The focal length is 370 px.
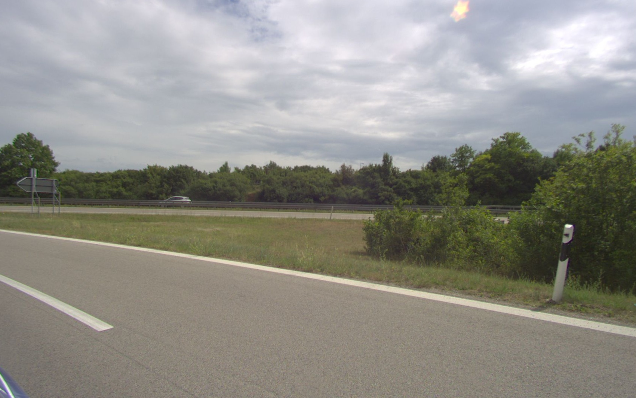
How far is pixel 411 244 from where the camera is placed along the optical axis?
14528 millimetres

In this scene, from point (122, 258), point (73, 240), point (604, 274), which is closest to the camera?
point (122, 258)

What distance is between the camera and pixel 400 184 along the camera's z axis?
5973 cm

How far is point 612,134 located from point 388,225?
7376mm

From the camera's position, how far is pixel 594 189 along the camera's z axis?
37.2ft

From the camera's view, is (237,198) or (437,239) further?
(237,198)

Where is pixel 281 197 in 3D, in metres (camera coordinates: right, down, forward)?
(-5.79, -0.29, 58.77)

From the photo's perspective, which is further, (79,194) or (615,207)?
(79,194)

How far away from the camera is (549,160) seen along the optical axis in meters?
57.5

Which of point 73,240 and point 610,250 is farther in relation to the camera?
point 73,240

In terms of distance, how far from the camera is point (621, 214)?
35.6ft

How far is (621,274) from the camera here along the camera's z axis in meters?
9.62

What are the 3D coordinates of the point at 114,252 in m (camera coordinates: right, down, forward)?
(-5.48, 1.41, 9.80)

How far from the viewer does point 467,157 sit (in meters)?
61.3

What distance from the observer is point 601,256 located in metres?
10.8

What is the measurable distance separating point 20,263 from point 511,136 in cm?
6587

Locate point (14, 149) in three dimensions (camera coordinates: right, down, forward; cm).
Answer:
(-5296, -834, 6214)

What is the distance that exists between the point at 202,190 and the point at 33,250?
50150 mm

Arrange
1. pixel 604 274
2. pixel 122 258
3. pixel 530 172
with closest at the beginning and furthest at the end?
pixel 122 258 → pixel 604 274 → pixel 530 172

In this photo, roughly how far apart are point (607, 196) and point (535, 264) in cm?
256

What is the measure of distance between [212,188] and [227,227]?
3764 cm

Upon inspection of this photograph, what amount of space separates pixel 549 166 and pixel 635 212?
54.7m

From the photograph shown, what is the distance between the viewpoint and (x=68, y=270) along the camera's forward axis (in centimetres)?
756
